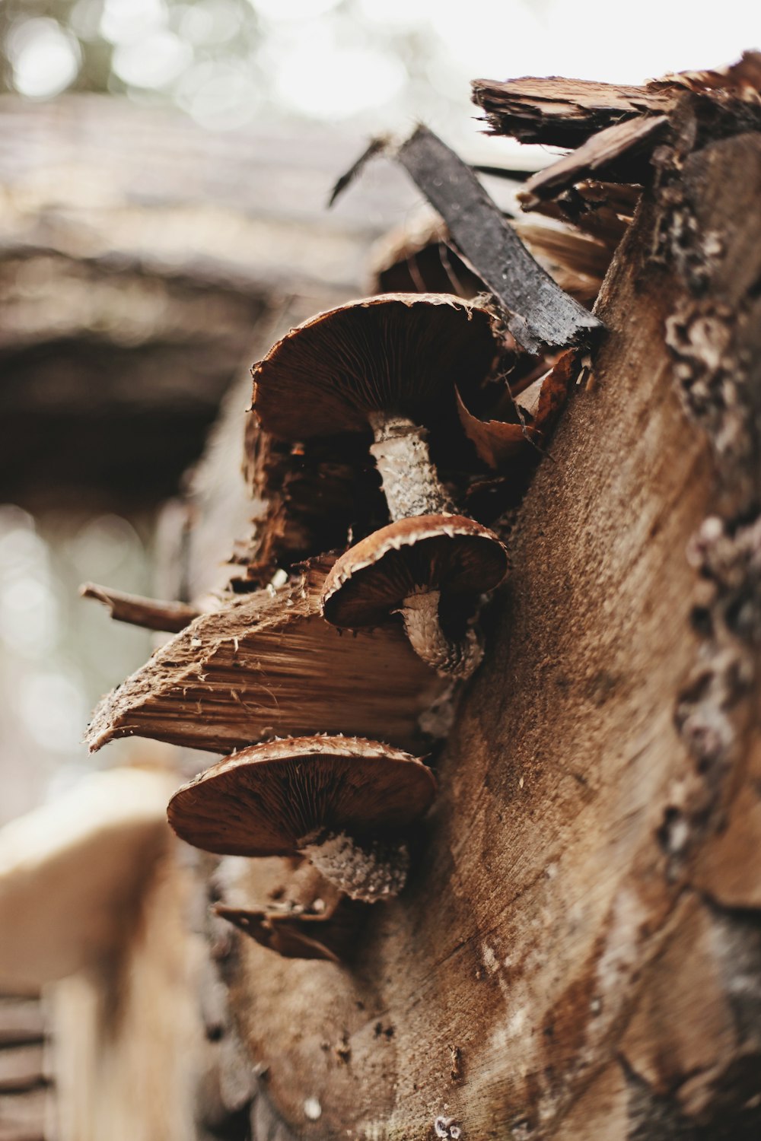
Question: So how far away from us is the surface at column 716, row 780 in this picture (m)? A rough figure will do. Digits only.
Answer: 0.19

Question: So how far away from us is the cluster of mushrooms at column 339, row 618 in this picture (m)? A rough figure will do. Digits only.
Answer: 0.25

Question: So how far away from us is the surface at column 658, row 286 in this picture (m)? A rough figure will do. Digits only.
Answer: 0.22

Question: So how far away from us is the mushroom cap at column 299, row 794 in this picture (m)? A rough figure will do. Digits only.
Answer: 0.25

